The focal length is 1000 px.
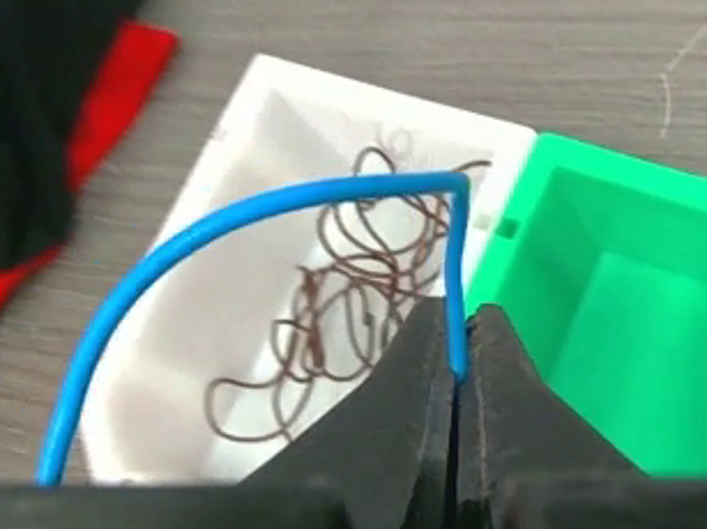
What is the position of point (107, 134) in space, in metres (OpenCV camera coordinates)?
(-0.118, -0.064, 0.499)

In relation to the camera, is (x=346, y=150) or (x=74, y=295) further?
(x=74, y=295)

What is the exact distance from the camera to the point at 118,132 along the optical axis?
500 mm

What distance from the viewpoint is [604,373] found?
1.175ft

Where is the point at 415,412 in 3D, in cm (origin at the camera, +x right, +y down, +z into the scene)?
(0.6, 1.5, 9.9)

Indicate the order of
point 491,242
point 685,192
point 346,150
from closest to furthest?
point 685,192
point 491,242
point 346,150

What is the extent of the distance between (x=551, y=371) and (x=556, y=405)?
27.0 cm

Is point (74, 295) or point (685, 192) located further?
point (74, 295)

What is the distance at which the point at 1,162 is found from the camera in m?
0.45

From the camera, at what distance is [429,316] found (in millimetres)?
137

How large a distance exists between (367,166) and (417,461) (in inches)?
12.33

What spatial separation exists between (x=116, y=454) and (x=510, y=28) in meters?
0.24

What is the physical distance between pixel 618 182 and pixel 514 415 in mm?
216

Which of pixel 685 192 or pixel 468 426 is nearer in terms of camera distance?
pixel 468 426

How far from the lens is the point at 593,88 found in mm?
403

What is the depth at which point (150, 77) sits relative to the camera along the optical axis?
0.50 meters

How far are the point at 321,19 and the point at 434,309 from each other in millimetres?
359

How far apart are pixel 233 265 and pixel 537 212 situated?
135 millimetres

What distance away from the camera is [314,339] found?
0.41 meters

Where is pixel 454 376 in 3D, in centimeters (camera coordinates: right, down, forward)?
(1.2, 1.2, 11.2)

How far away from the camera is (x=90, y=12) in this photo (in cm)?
51.0

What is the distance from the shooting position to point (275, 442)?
399mm

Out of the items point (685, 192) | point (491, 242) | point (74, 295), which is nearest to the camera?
point (685, 192)
